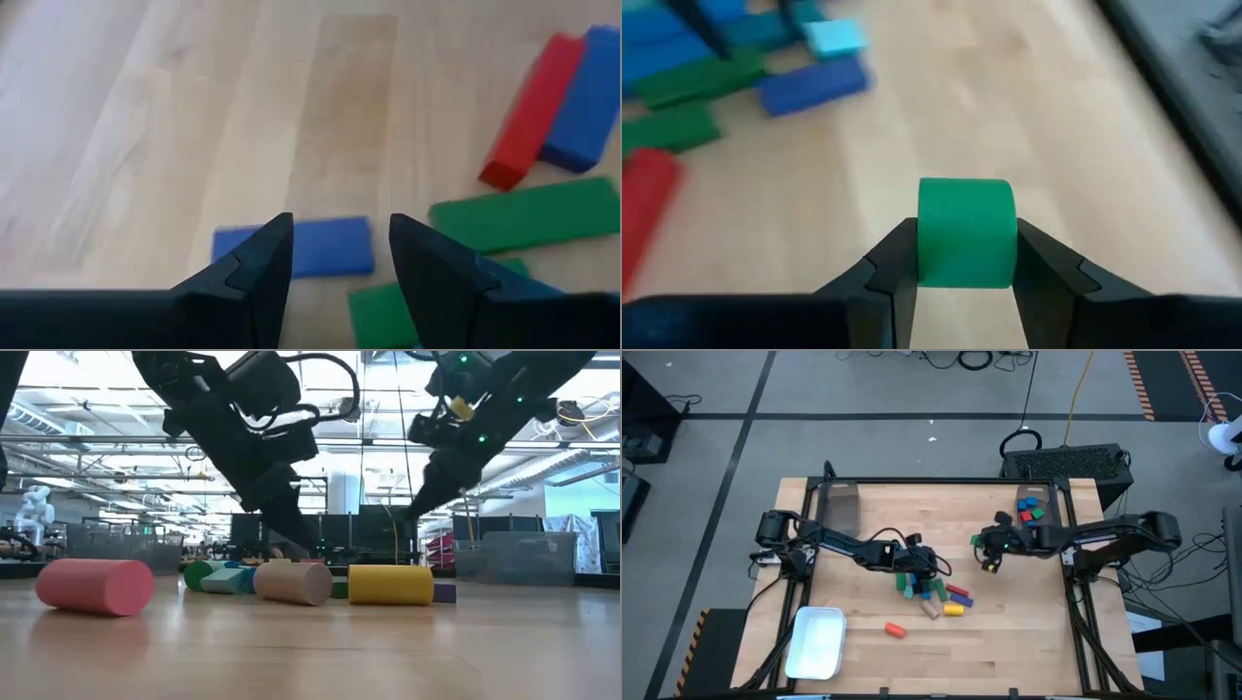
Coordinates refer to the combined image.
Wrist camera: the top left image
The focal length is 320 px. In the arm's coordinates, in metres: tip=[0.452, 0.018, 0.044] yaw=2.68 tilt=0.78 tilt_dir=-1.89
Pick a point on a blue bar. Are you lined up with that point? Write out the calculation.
Blue bar: at (326, 248)
Going straight down, the gripper lands at: (346, 251)
Error right in the picture: about -0.008 m
Error up in the picture: about 0.001 m
Picture right, in the arm's axes = (cos(yaw), sin(yaw)) = (cos(2.68), sin(2.68)) = (-0.895, 0.445)
Picture up, in the arm's axes = (-sin(yaw), cos(yaw)) = (-0.445, -0.895)
Move = error right * picture right + error up * picture up = -0.008 * (-0.895, 0.445) + 0.001 * (-0.445, -0.895) = (0.007, -0.004) m
Target = tip + move = (0.452, 0.018) + (0.007, -0.004) = (0.459, 0.014) m
Distance to move = sqrt(0.007^2 + (-0.004)^2) = 0.008 m
Lined up (within 0.02 m)? 0.008 < 0.02, so yes
